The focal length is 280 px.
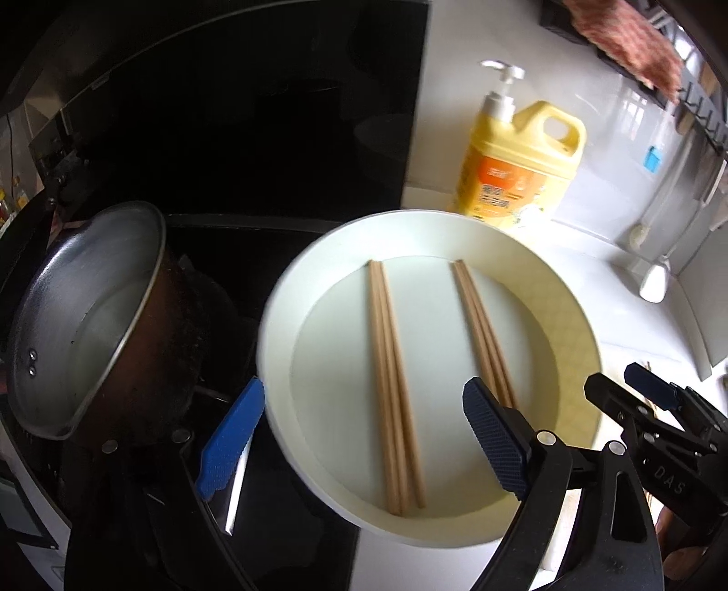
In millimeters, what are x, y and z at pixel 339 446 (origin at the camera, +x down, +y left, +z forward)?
(107, 19, 191)

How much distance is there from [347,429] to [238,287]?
0.20 meters

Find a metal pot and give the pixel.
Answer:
[82, 318]

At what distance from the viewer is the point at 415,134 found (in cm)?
32.0

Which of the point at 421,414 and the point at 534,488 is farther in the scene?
the point at 421,414

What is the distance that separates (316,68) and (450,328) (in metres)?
0.29

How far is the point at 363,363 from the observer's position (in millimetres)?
232

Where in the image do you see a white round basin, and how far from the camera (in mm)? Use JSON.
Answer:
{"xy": [523, 265], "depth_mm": 263}

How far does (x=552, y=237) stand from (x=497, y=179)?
215 millimetres

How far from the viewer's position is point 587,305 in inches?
12.49

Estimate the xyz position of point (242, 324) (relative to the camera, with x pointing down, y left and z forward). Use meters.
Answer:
(0.020, 0.120, 0.256)

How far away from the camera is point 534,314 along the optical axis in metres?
0.27

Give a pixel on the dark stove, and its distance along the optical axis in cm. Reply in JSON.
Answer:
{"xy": [291, 523], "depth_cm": 16.8}

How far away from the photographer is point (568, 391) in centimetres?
20.9

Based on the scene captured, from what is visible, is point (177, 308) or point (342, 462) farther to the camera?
point (342, 462)

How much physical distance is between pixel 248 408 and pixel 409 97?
0.28 metres

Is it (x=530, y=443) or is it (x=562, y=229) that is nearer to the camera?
(x=530, y=443)

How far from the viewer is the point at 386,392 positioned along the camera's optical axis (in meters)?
0.21

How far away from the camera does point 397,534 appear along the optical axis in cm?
11.2

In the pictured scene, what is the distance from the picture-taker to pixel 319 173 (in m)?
0.30
